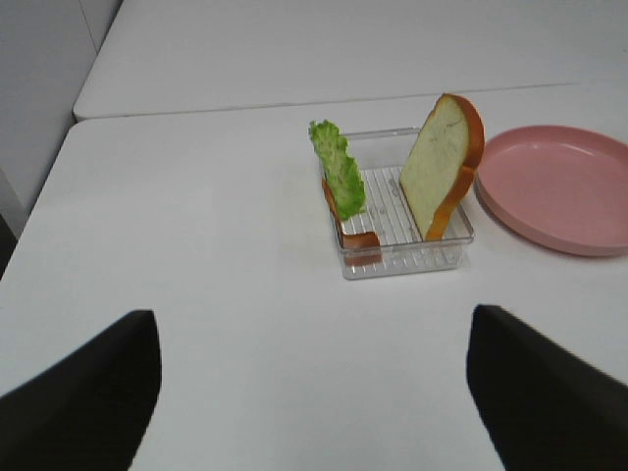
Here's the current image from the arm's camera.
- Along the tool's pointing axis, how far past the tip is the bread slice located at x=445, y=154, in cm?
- 37.5 cm
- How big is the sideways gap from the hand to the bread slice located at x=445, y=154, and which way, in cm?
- 14.0 cm right
